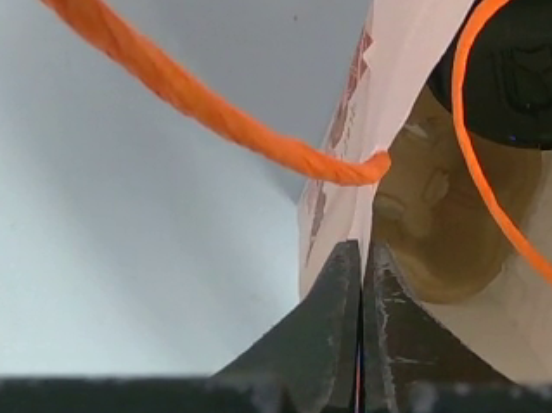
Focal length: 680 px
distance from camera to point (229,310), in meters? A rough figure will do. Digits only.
0.39
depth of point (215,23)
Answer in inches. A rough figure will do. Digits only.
14
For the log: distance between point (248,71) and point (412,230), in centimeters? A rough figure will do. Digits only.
12
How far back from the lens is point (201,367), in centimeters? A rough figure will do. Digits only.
40
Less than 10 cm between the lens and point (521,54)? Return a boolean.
false
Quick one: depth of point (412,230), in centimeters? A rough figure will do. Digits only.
35
